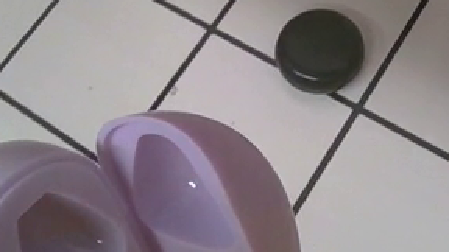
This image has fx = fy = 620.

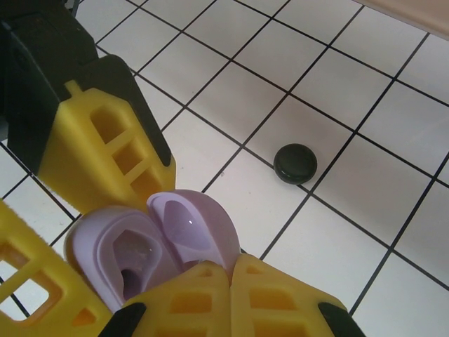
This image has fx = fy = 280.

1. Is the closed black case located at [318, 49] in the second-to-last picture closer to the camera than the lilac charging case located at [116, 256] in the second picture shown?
No.
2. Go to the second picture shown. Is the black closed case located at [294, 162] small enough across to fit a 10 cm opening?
Yes.
